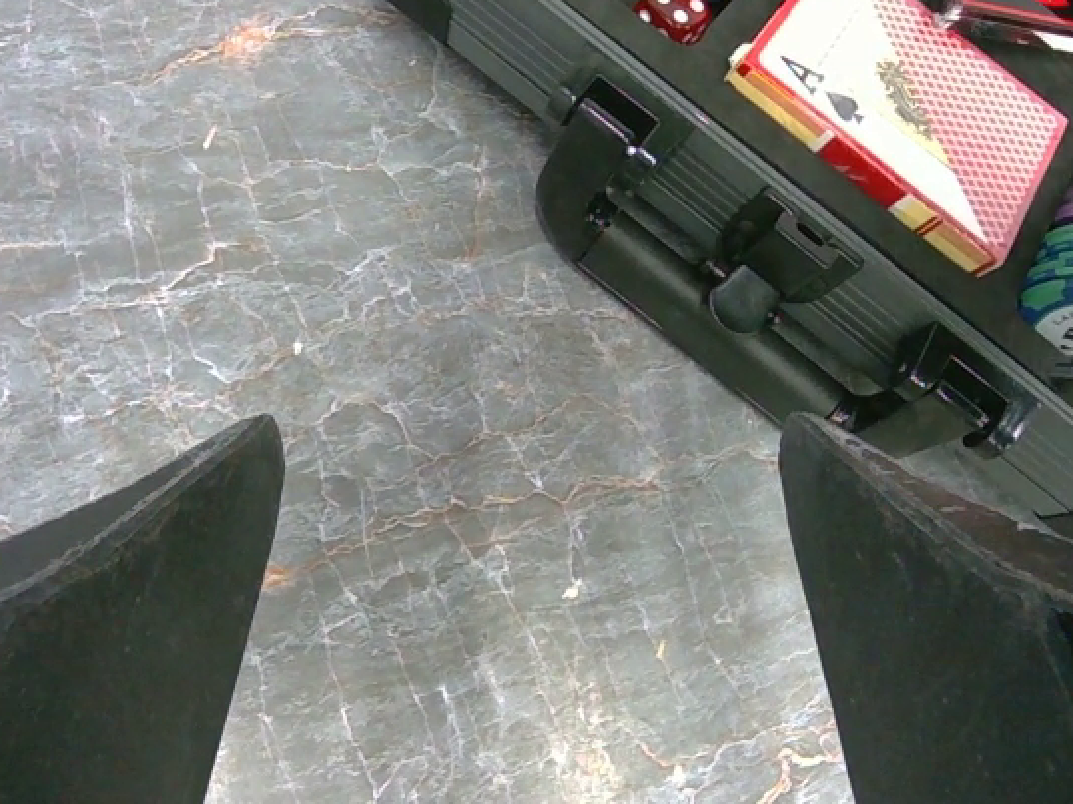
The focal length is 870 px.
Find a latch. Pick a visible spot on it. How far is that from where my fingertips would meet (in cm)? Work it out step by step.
Where the fingertips would meet: pixel (530, 440), depth ≈ 14.9 cm
Latch: pixel (778, 264), depth ≈ 23.4 cm
Forward = object depth - fingertip depth = 23.4 - 14.9 = 8.5 cm
Right of the fingertips ≈ 6.6 cm
Down from the fingertips ≈ -3.7 cm
Straight-line distance = sqrt(forward^2 + right^2 + down^2) = sqrt(8.5^2 + 6.6^2 + (-3.7)^2) = 11.4 cm
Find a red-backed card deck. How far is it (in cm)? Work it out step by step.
Pixel: (918, 118)
Opposite edges: (779, 9), (1029, 205)
Span in the image = sqrt((1029 - 779)^2 + (205 - 9)^2) = 318 px
True span ≈ 8.9 cm
Distance from the camera = focal length * true span / span in the image = 870 * 8.9 / 318 = 24.3 cm
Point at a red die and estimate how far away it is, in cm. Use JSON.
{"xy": [673, 8], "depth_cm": 24.7}
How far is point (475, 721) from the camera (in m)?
0.233
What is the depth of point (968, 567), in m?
0.085
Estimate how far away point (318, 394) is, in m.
0.249
